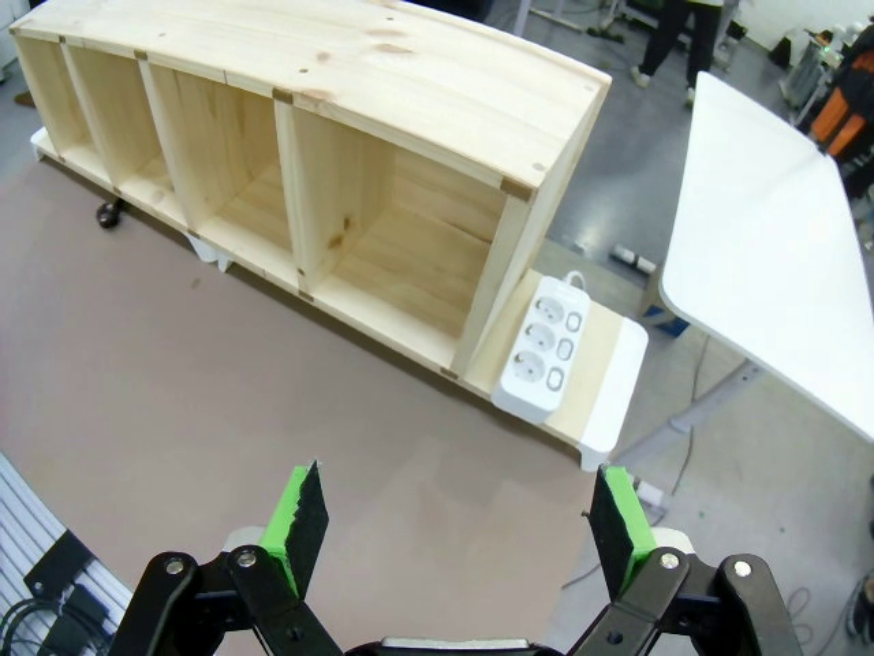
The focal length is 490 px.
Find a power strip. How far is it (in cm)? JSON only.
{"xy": [542, 346], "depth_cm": 54.3}
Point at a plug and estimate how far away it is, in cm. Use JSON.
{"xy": [105, 213], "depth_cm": 63.4}
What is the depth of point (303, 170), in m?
0.413
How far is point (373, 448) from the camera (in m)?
0.549
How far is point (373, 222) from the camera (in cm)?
61.8
